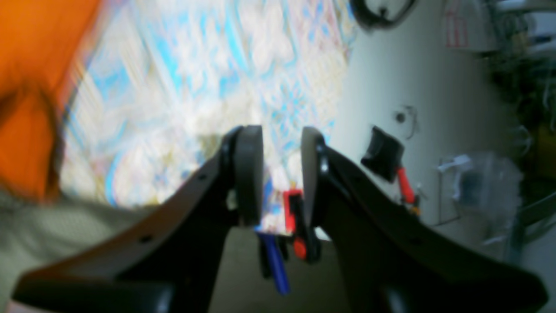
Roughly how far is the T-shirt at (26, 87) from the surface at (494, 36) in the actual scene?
38.8 inches
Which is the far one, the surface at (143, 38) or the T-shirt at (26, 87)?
the surface at (143, 38)
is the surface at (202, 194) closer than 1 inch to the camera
no
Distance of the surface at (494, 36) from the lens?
26.3 inches
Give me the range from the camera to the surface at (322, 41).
12.8 inches
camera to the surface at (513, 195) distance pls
27.7 inches
